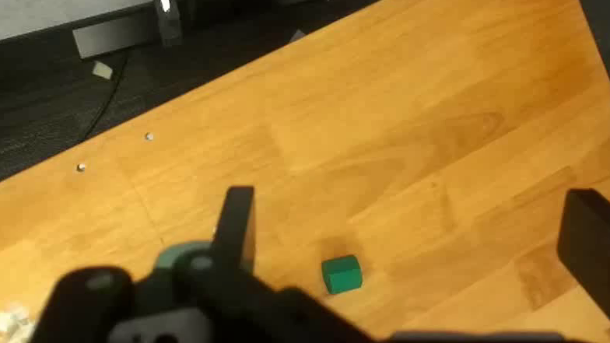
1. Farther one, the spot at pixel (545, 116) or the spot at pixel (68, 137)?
spot at pixel (68, 137)
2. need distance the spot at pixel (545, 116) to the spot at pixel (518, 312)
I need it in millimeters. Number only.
255
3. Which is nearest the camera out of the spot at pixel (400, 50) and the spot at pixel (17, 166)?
spot at pixel (400, 50)
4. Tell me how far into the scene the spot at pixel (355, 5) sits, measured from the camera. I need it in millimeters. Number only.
1357
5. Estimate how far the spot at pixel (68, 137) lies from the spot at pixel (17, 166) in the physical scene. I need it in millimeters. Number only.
126
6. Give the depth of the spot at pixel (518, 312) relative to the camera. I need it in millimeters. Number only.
750
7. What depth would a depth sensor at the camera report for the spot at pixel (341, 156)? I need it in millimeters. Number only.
680
